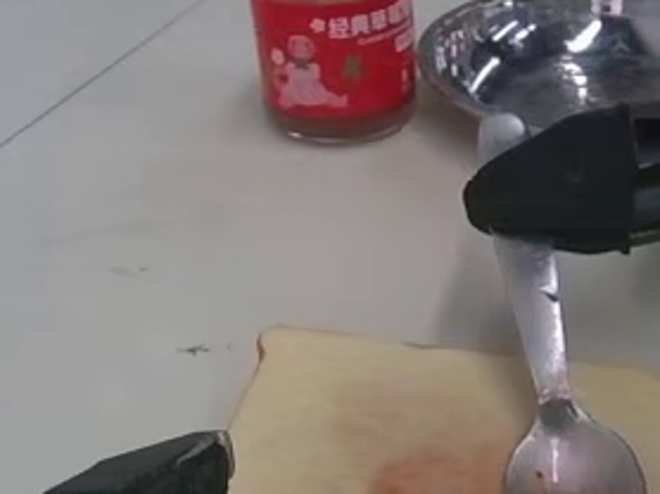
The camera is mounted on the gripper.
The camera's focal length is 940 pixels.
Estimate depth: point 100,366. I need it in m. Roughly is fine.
0.26 meters.

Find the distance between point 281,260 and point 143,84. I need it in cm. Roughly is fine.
15 centimeters.

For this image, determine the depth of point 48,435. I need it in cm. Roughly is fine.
24 centimeters.

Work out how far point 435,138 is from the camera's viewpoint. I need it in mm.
358 millimeters.

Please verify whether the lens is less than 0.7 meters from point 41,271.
Yes.

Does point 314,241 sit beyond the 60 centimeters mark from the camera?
No.

